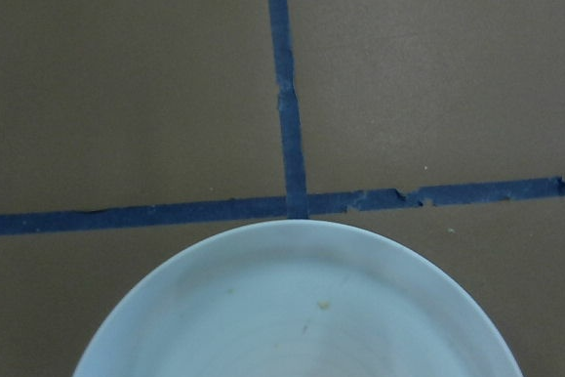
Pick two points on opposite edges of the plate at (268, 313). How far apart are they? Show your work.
Physical size ≈ 16.2 cm
Edge pixels: (100, 329), (495, 329)
Size in pixels = 495 − 100 = 395 px
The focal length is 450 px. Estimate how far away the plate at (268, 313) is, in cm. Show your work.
Distance = focal length × physical size / size in pixels = 450 × 16.2 / 395 = 18.5 cm
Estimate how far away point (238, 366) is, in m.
0.20
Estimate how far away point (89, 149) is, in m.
0.22
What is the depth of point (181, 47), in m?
0.23
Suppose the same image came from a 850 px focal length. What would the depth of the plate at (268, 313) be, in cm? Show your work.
Distance = focal length × physical size / size in pixels = 850 × 16.2 / 395 = 34.9 cm
